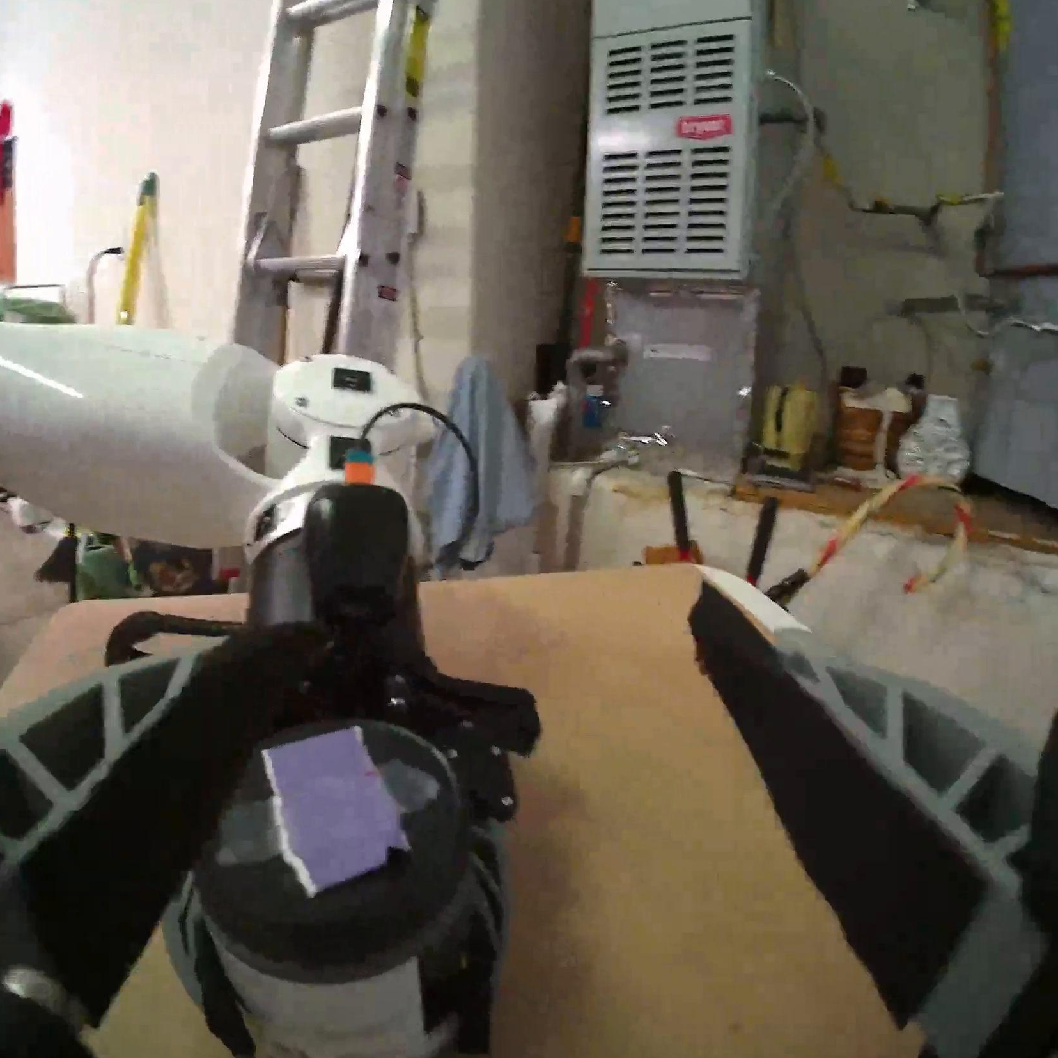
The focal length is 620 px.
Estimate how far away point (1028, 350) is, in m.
1.143
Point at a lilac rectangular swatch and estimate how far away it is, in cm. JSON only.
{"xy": [334, 805], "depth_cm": 14.0}
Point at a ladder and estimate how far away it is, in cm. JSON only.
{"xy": [363, 272], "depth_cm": 121.6}
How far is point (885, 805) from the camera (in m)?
0.065
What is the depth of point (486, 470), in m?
1.256
